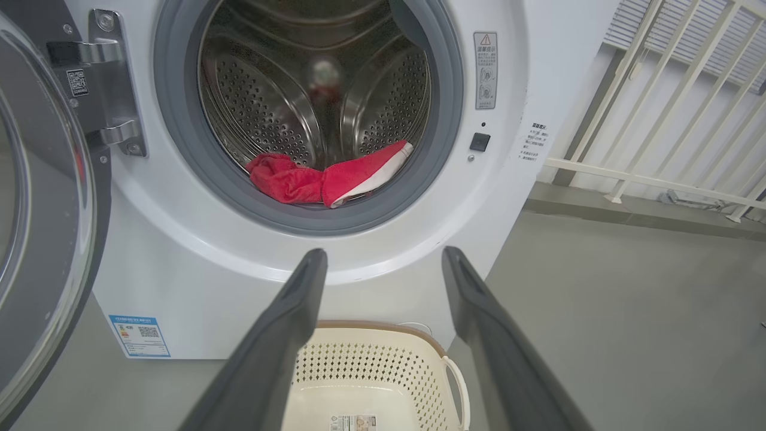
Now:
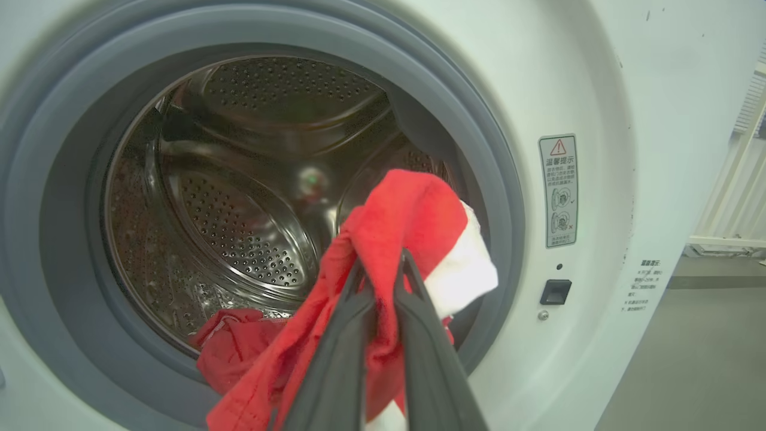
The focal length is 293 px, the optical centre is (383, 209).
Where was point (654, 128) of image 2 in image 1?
[544, 31]
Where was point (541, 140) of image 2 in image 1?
[475, 33]
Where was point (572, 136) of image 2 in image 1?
[495, 33]
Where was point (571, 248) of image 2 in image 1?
[491, 111]
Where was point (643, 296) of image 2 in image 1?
[534, 150]
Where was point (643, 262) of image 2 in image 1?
[533, 124]
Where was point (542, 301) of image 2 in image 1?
[471, 148]
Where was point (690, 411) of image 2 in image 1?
[608, 304]
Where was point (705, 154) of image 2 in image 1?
[582, 55]
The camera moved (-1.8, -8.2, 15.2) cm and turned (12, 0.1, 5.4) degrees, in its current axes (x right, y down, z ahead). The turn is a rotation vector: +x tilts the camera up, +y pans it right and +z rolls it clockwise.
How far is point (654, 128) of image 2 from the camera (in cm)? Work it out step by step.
In image 1: (544, 31)
Lens distortion: too large to triangulate
Estimated depth ~ 17.5 cm
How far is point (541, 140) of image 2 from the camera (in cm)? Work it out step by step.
In image 1: (475, 33)
Lens distortion: small
Without the rotation = (475, 33) rotated by (-12, -0.1, -5.4) degrees = (453, 101)
Shift in x = 453 - 541 = -88 px
Pixels from centre = 453 - 383 = 70 px
Depth = (focal length * move right - pixels from centre * move ahead) / shift = (293 * (-1.8) - 70 * 15.2) / (-88) = (-527.4 - 1064) / (-88) = -1591.4 / (-88) = 18.1 cm
